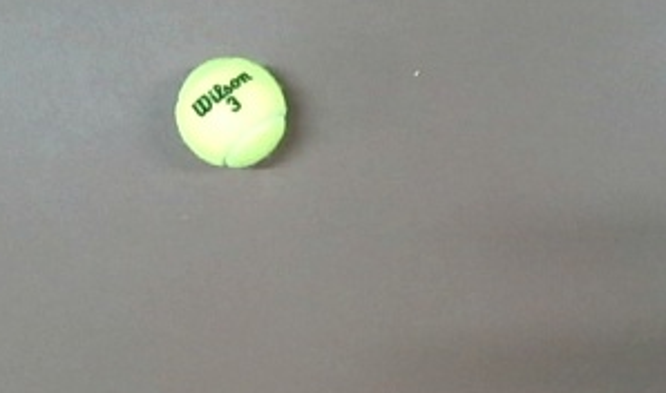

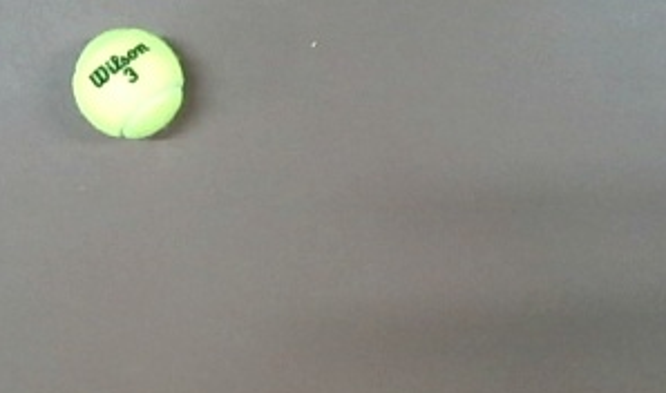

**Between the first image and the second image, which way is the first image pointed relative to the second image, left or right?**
left

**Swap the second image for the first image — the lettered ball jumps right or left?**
right

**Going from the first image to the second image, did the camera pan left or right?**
right

